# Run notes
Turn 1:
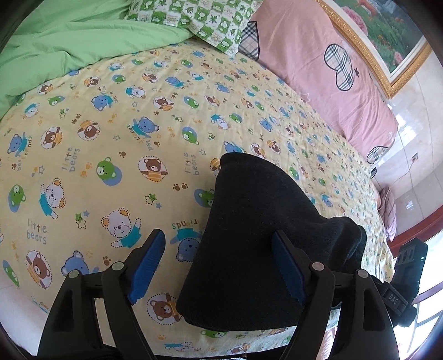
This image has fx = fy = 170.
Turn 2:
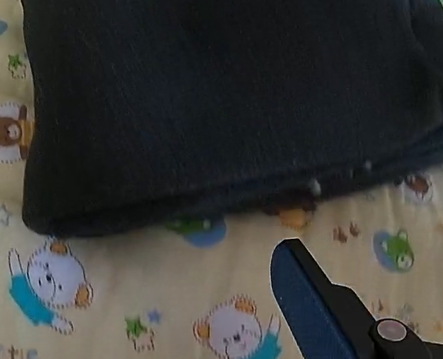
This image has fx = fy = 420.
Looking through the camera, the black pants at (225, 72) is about 15 cm away.
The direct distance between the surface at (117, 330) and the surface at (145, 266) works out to 3 cm.
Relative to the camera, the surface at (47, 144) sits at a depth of 13 cm.
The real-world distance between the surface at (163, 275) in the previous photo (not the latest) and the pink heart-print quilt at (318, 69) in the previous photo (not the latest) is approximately 70 cm.
